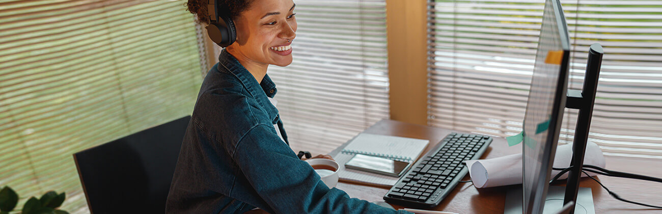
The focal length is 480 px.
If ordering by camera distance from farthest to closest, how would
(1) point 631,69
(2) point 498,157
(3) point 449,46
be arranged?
(3) point 449,46 > (1) point 631,69 > (2) point 498,157

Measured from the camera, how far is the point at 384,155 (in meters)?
1.43

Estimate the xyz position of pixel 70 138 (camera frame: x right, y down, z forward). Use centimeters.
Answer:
(-113, 14, 210)

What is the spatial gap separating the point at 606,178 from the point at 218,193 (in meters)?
0.94

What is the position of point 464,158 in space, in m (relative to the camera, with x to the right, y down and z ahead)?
(0.37, 0.14, 1.33)

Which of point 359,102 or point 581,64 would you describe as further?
point 359,102

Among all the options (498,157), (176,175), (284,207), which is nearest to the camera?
(284,207)

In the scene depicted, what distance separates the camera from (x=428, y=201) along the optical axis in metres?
1.11

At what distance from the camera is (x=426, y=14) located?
6.41 feet

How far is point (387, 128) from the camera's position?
5.50ft

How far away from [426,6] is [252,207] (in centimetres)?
117

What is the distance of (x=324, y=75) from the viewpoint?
7.89 feet

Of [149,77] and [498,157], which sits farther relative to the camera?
[149,77]

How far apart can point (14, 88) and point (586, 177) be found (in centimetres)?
202

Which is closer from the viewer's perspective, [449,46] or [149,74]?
[449,46]

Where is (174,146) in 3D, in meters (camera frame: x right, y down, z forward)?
(-0.49, 0.13, 1.52)

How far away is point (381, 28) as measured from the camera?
2121mm

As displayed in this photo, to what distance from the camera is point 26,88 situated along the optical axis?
76.2 inches

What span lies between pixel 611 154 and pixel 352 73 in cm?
112

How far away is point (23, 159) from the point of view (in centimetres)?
196

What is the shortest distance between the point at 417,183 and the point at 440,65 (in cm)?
95

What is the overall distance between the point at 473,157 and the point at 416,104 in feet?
2.67

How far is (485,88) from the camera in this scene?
6.52 feet
